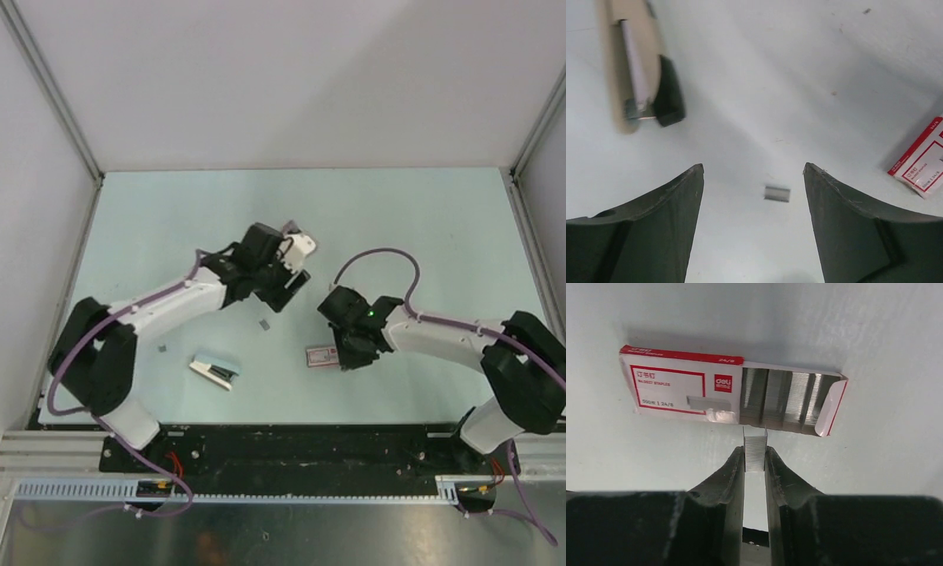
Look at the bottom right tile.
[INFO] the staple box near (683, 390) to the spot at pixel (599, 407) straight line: 0.075 m.
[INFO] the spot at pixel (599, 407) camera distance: 0.159 m.
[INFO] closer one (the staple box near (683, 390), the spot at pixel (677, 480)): The staple box near (683, 390).
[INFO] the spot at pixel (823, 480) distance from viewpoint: 0.179 m.
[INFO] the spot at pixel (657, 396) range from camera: 0.133 m.
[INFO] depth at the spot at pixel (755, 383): 0.129 m.
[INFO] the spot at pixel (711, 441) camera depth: 0.165 m.
